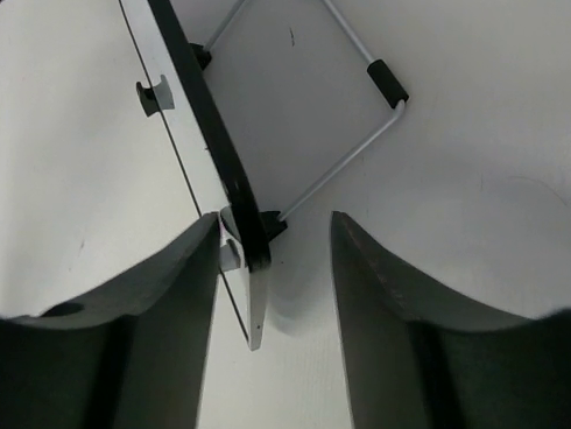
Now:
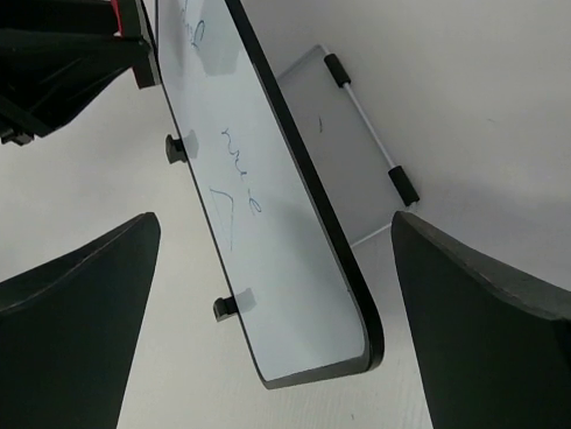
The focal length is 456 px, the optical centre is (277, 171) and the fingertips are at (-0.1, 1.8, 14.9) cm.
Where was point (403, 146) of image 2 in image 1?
[384, 36]
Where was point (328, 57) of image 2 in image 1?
out of view
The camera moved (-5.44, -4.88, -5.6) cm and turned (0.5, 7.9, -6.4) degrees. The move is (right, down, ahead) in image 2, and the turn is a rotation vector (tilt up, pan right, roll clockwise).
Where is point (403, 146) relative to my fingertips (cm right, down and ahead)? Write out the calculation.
Match in image 1: (384, 36)
Lens distortion: small
Without the rotation = (384, 36) rotated by (-0.5, -7.9, 6.4) degrees = (333, 53)
Parallax in y = 53 - 146 = -93 px
Pixels from centre = 53 - 171 = -118 px
Depth = (focal length × move down - pixels from centre × move ahead) / parallax = (456 × (-4.88) - (-118) × (-5.6)) / (-93) = (-2225.28 - 660.8) / (-93) = -2886.08 / (-93) = 31.0 cm
Right of the camera = (x - centre x) × depth / focal length = (403 - 277) × 31.0 / 456 = 8.6 cm
Down from the camera = (y - centre y) × depth / focal length = (146 - 171) × 31.0 / 456 = -1.7 cm
From the fingertips = (right, down, depth) - fingertips = (8.6, -1.7, 31.0) - (-0.1, 1.8, 14.9) = (8.7, -3.5, 16.1) cm
Between the fingers? no
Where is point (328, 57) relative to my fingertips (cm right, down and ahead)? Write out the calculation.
Match in image 1: out of view, so can't triangulate
Depth by eye ≈ 34.5 cm
Right of the camera = (x - centre x) × depth / focal length = (328 - 277) × 34.5 / 456 = 3.9 cm
Down from the camera = (y - centre y) × depth / focal length = (57 - 171) × 34.5 / 456 = -8.6 cm
From the fingertips = (right, down, depth) - fingertips = (3.9, -8.6, 34.5) - (-0.1, 1.8, 14.9) = (4.0, -10.4, 19.6) cm
Between the fingers? no
